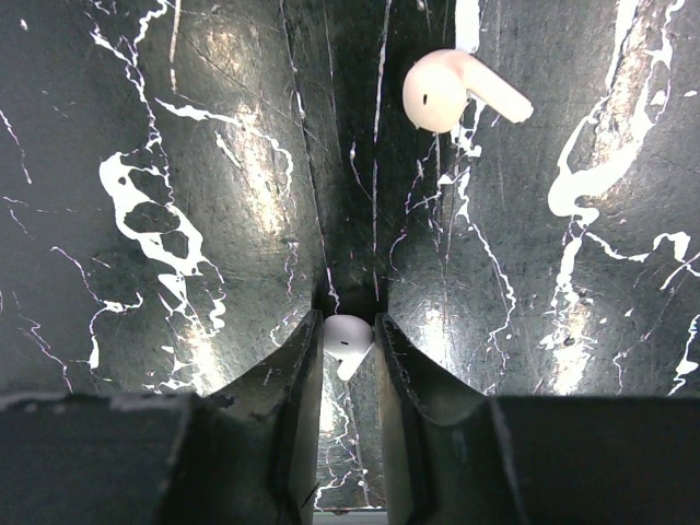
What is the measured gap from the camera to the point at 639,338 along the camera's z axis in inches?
5.93

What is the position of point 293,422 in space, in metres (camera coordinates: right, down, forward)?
(-0.012, 0.030, 0.083)

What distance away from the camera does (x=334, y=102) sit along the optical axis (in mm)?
110

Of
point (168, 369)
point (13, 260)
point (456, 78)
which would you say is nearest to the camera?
point (456, 78)

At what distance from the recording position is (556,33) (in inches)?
3.88

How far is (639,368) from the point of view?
15.9 cm

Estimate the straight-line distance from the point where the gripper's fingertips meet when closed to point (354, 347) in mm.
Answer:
9

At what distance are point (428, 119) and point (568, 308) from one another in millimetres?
85

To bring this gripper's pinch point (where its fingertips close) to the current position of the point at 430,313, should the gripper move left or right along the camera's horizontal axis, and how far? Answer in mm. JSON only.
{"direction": "right", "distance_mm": 28}

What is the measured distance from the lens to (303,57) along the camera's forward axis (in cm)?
10.4

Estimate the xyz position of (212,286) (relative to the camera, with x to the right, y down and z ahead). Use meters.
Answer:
(-0.048, 0.006, 0.147)

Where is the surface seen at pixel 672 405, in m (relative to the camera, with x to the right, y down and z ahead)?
(0.025, 0.011, 0.033)

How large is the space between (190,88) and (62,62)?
0.107 ft

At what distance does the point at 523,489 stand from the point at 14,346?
203 mm

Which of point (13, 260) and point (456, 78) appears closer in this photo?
point (456, 78)

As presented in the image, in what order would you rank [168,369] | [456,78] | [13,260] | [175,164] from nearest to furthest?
[456,78]
[175,164]
[13,260]
[168,369]

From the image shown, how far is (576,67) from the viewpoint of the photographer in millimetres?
102

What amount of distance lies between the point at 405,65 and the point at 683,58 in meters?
0.065

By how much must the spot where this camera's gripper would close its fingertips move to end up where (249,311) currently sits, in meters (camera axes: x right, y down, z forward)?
(-0.035, -0.004, 0.003)

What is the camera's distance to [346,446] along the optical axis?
197 millimetres

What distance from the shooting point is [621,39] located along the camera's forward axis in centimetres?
9.9

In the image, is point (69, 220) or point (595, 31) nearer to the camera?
point (595, 31)

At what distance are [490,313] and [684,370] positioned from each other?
81 mm

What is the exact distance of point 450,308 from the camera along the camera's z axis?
14.7cm

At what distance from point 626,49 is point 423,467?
0.105 meters

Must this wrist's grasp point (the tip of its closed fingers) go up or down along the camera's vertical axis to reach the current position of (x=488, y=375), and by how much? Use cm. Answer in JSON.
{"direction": "down", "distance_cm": 2.3}

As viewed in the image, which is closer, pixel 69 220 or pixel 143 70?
pixel 143 70
